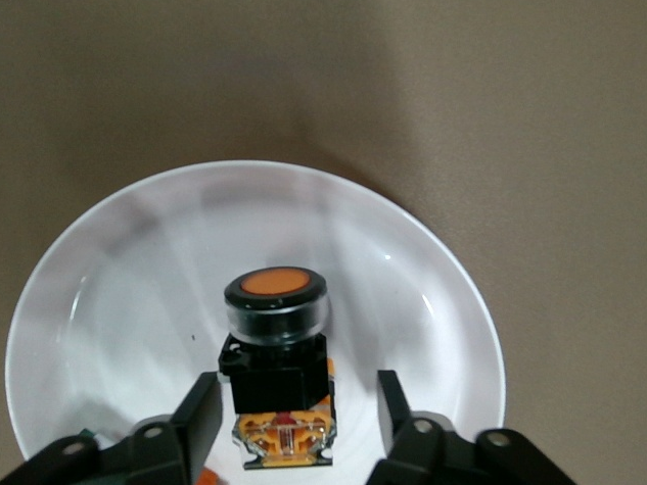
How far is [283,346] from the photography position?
5.02 inches

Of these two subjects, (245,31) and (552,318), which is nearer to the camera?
(245,31)

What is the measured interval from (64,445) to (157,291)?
6.1 centimetres

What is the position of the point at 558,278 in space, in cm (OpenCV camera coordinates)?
(9.2, 1.4, 15.4)

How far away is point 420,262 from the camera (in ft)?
0.471

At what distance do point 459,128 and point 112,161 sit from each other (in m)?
0.127

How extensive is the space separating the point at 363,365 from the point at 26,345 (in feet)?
0.417

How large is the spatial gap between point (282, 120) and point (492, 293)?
0.342 feet

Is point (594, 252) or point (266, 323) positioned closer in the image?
point (266, 323)

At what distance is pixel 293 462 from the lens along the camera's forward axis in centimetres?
13.8

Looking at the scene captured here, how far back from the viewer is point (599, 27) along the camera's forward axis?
0.134 metres

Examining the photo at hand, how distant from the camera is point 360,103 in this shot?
14.0 centimetres

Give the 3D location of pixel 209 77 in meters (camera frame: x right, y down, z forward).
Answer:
(-0.040, -0.058, 0.138)

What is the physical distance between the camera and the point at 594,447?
17.0 cm

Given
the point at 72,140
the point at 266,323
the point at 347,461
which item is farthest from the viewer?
the point at 347,461

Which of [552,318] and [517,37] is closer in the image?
[517,37]

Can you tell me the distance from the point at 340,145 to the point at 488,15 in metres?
0.066

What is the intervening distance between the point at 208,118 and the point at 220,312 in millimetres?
73

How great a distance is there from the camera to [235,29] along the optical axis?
135 mm

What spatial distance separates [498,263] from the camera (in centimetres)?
15.3

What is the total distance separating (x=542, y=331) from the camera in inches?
6.25

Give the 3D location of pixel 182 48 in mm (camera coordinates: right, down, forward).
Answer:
(-49, -67, 136)

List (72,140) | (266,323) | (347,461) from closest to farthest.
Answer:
1. (266,323)
2. (72,140)
3. (347,461)
